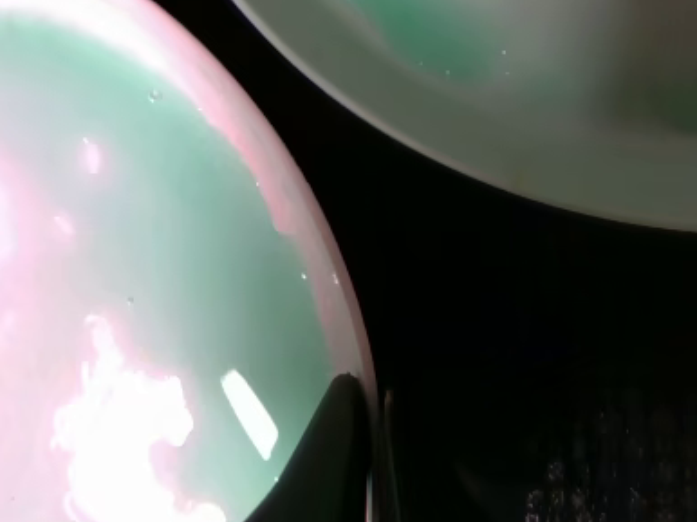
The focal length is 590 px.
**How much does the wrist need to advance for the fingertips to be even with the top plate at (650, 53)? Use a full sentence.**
Projected onto the approach axis, the distance from the fingertips to the top plate at (650, 53) comes to 0.021 m.

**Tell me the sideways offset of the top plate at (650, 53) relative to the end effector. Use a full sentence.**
Taken left-right from the claw, the top plate at (650, 53) is located 0.045 m to the right.

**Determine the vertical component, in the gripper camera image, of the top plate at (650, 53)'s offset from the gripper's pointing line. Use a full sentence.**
The gripper's vertical error to the top plate at (650, 53), expressed in its own frame, is 0.055 m up.

